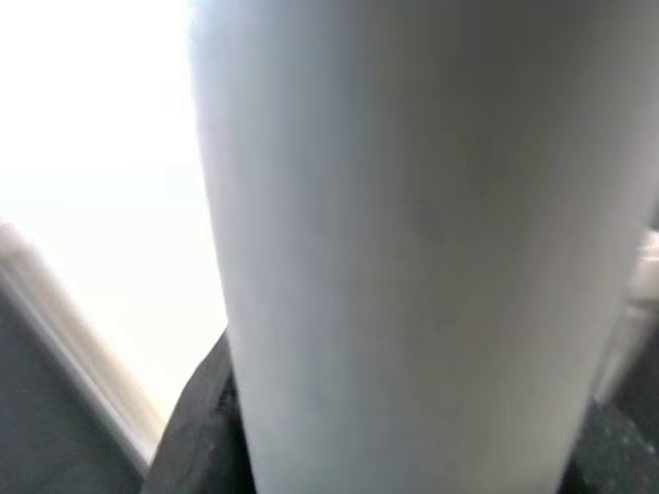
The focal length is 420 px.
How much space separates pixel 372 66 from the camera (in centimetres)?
3.8

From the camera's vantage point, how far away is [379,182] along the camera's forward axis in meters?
0.042

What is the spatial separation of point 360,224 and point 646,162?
0.106 feet

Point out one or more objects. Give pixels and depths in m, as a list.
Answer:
- leg (411, 247): 0.044 m

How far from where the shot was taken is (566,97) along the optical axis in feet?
0.129

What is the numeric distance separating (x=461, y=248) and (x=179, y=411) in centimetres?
4.8

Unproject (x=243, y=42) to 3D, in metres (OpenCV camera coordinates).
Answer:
(-0.008, -0.020, 0.041)

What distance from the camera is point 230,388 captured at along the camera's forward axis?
0.214 ft

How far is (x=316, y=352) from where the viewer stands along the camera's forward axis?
0.171 feet

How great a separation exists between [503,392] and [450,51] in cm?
4.1

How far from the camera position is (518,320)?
48 millimetres

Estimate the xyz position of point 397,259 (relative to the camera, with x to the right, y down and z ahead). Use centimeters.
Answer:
(0.8, 0.2, 4.4)

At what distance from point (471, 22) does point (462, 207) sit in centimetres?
1.7

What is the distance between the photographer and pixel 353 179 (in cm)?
4.2

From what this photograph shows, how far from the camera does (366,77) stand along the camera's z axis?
38mm
